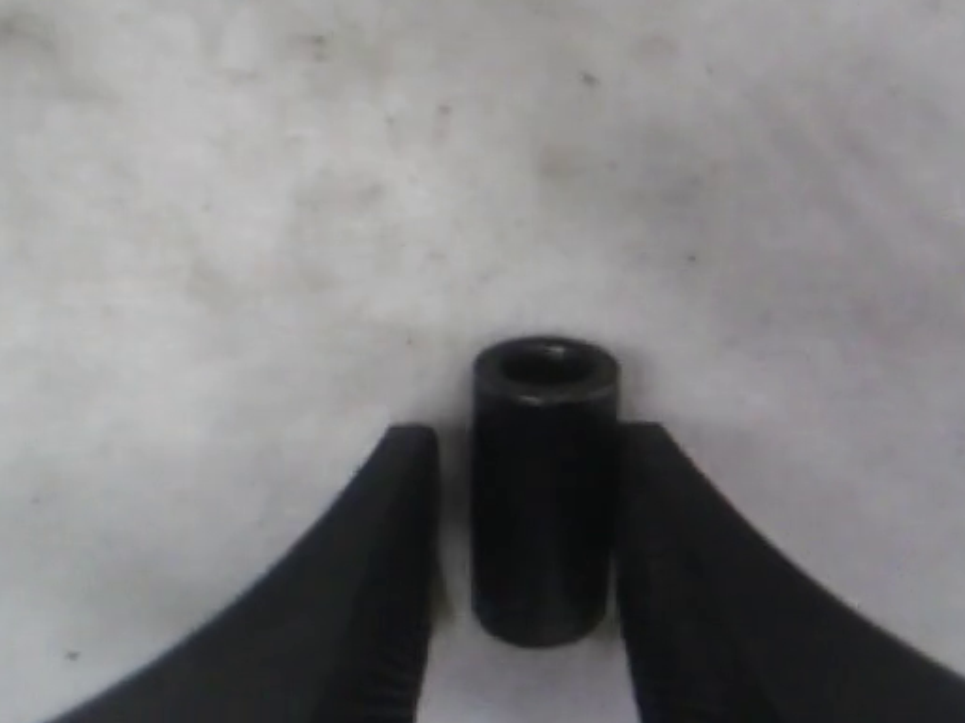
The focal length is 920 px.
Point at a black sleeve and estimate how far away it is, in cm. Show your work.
Position in the image: (545, 503)
Opposite edges: (537, 647), (549, 338)
Span in the image = √((549 - 537)² + (647 - 338)²) = 309 px
Actual span ≈ 3.8 cm
Depth = focal length · actual span / span in the image = 920 · 3.8 / 309 = 11.3 cm
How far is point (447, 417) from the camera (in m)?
0.122
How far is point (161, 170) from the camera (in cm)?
10.9
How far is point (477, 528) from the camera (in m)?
0.116
